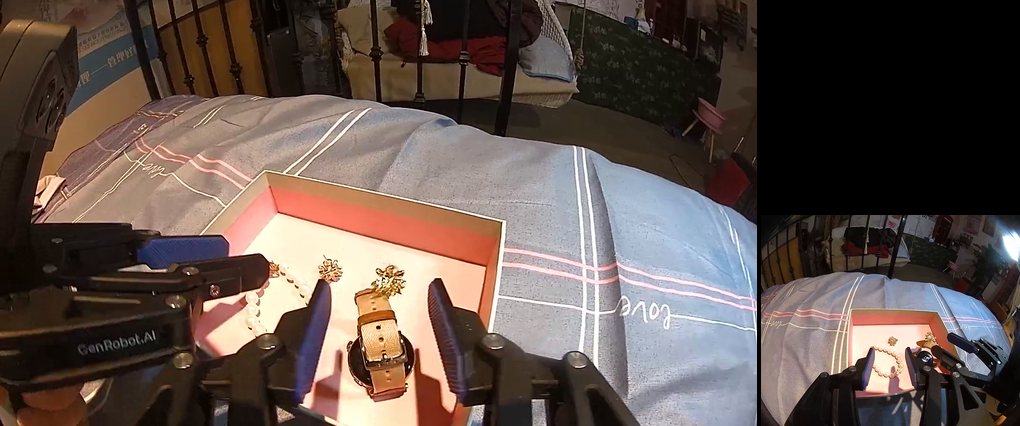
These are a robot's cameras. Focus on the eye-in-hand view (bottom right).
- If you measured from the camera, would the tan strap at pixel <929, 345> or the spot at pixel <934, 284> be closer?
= tan strap at pixel <929, 345>
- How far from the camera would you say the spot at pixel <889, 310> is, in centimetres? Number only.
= 19.6
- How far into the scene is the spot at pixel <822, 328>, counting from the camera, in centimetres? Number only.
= 18.1
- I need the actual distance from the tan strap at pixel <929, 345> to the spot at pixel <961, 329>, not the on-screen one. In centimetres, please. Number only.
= 19.3
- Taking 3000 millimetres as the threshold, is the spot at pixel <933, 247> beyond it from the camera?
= no
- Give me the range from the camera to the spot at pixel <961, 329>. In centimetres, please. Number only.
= 26.0
